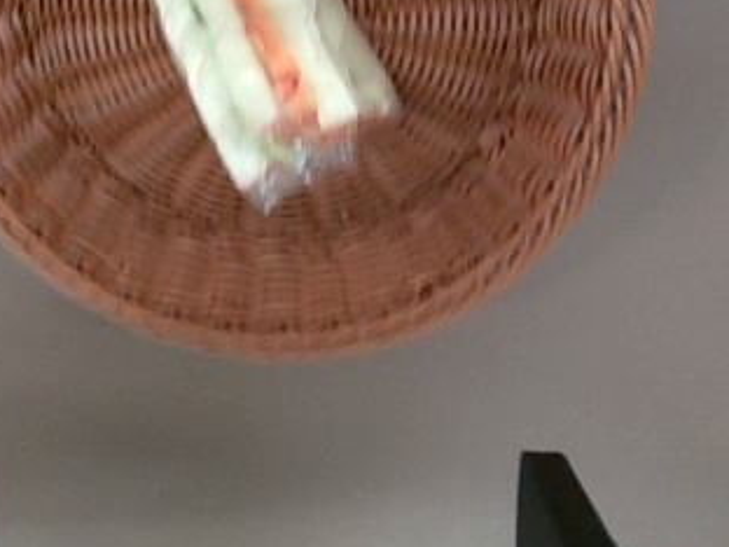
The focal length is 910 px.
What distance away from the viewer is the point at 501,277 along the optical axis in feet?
1.254

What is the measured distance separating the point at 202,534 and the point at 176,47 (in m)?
0.320

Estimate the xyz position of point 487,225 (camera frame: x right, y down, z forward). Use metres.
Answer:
(0.052, -0.021, 0.389)

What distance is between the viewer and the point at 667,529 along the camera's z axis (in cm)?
52.5

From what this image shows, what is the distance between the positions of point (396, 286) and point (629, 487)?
7.91 inches

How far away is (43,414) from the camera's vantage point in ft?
1.603

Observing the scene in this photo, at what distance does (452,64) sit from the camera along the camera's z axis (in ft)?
1.256

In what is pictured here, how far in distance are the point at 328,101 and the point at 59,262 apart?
168 millimetres

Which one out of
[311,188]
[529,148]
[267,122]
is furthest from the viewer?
[311,188]

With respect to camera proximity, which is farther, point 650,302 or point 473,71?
point 650,302

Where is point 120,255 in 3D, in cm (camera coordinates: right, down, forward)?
(-10.9, -0.8, 40.1)

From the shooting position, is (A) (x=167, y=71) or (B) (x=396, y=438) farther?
(B) (x=396, y=438)

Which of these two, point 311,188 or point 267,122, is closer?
point 267,122

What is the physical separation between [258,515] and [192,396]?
0.085 m

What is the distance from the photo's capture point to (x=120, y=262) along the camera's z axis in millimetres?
400

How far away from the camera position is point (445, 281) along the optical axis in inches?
15.48

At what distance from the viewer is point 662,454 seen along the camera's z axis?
50.1 centimetres

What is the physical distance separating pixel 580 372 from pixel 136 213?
0.237 meters

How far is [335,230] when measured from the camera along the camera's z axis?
0.420 metres

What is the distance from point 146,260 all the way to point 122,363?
8.9cm

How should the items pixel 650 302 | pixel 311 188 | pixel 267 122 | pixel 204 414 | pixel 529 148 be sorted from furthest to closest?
pixel 204 414
pixel 650 302
pixel 311 188
pixel 529 148
pixel 267 122

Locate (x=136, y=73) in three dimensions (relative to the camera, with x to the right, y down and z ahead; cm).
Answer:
(-10.0, -8.7, 38.6)

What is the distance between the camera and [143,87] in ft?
1.277
